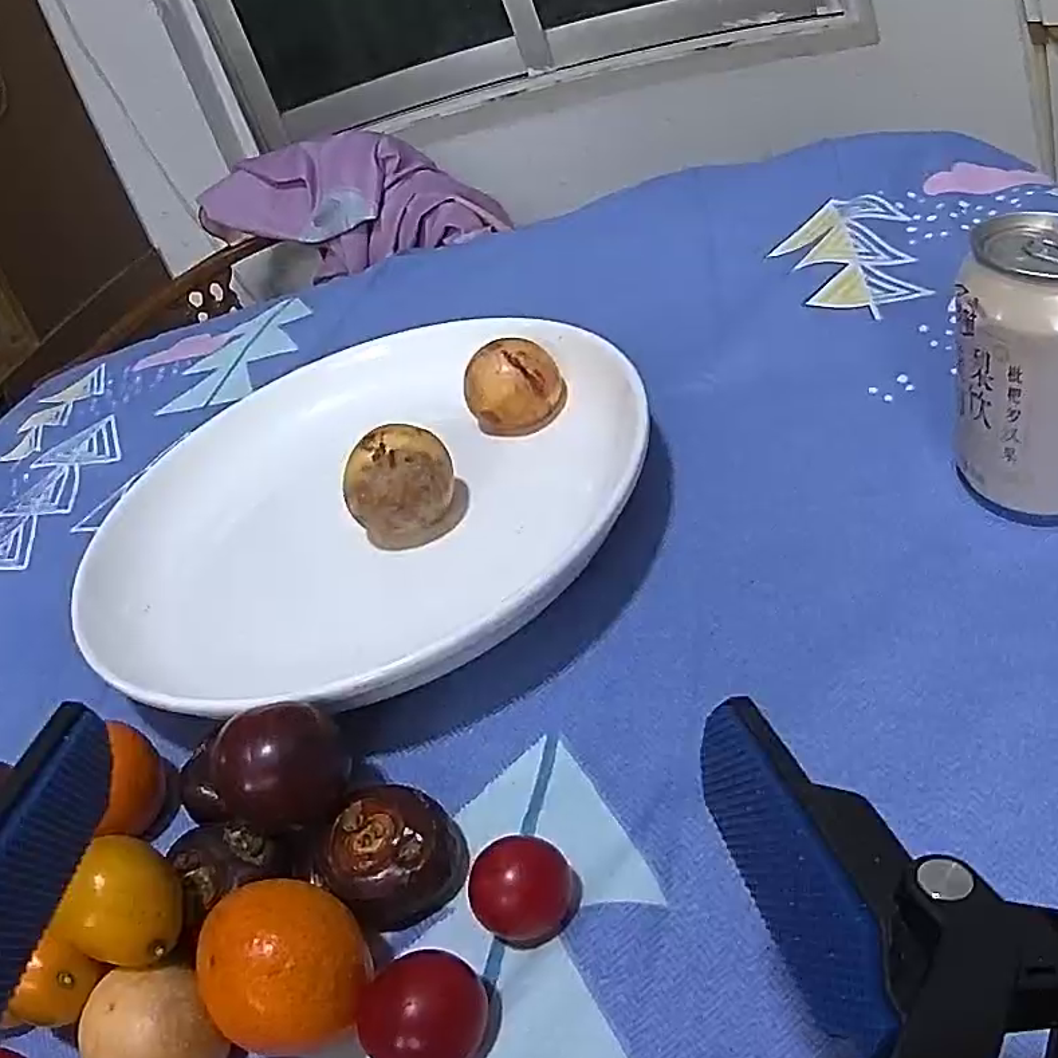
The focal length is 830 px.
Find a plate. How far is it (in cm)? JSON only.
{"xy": [205, 566], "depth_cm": 37.7}
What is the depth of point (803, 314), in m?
0.371
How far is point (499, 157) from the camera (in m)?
1.339
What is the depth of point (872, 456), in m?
0.284
